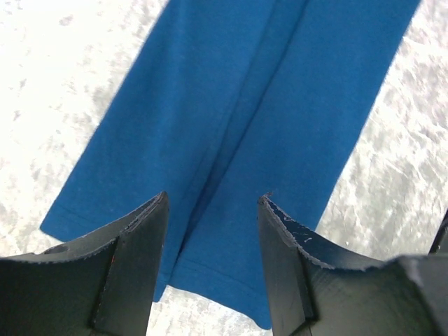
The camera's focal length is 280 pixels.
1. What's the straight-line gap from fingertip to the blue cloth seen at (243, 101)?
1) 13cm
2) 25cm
1)
